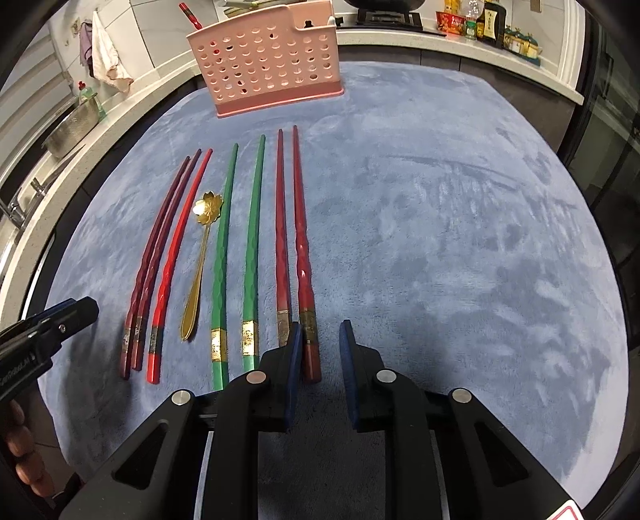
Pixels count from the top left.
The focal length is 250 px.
[INFO] measured depth of the tabletop @ x=440, y=240: 14.8 centimetres.
[INFO] 3D dist the pink holder @ x=263, y=59 to the tabletop @ x=440, y=240: 29.4 centimetres.
[INFO] depth at the gold spoon @ x=193, y=303: 14.9 centimetres.
[INFO] camera range to the pink holder @ x=263, y=59: 22.0 centimetres.
[INFO] distance camera to the spot at pixel x=415, y=379: 11.1 centimetres.
